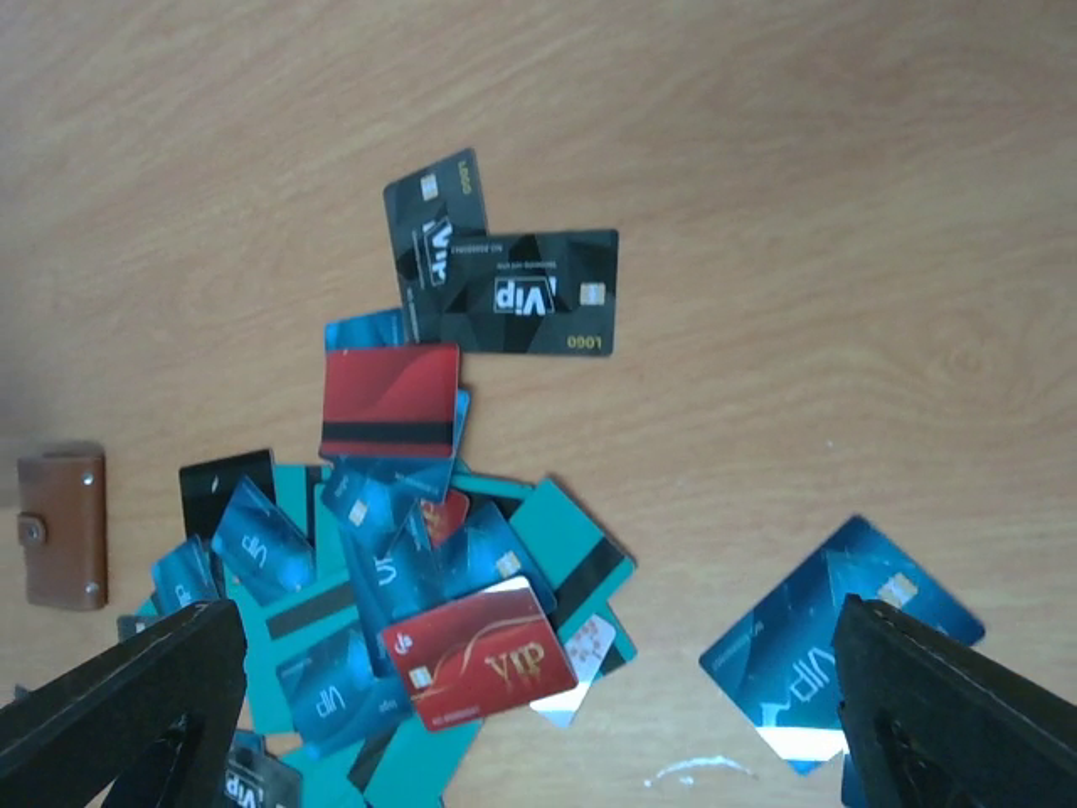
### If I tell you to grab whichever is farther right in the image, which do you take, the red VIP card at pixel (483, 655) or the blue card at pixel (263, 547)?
The red VIP card

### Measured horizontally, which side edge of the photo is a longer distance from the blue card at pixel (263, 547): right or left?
Right

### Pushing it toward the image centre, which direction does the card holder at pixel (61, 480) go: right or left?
Right

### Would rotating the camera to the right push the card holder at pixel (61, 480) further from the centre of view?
Yes

